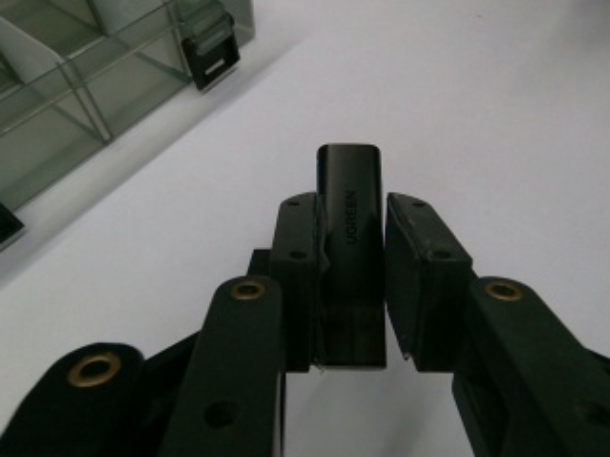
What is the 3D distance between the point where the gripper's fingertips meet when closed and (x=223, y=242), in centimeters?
6.2

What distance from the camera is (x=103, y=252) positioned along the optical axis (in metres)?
0.153

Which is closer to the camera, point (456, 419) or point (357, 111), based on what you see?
point (456, 419)

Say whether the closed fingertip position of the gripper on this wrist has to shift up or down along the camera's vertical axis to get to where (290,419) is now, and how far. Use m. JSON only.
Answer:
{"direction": "down", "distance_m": 0.055}

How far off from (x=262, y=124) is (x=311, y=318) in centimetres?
12.7

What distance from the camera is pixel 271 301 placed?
6.7cm

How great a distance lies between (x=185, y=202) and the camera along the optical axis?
0.164 meters

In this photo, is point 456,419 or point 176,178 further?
point 176,178

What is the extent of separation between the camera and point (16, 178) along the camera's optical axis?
154 mm

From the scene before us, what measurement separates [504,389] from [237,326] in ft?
0.126

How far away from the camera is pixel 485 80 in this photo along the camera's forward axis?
0.657 feet

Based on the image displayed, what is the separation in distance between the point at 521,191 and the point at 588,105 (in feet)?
0.227

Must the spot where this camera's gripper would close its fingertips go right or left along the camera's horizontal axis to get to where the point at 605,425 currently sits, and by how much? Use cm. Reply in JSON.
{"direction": "right", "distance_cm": 1.8}

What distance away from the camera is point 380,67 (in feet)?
0.676

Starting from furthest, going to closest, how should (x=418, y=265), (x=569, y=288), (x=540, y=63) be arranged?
(x=540, y=63), (x=569, y=288), (x=418, y=265)

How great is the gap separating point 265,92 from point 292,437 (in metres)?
0.148

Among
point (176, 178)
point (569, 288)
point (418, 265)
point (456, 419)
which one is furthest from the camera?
point (176, 178)

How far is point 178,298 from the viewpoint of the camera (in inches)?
5.64

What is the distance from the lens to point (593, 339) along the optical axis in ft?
0.435

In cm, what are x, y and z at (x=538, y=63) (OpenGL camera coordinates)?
(12.1, 8.5, -20.7)

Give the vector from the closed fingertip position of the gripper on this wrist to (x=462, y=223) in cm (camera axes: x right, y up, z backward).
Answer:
(4.6, 0.4, -4.6)

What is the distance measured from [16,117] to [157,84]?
58 millimetres

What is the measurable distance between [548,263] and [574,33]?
15.4cm

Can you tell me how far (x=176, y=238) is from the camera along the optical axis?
6.13 inches

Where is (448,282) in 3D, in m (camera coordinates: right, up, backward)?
(0.025, -0.010, -0.072)

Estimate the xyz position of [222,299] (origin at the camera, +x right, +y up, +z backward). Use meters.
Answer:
(-0.013, -0.012, -0.067)

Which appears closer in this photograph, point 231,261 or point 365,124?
point 231,261
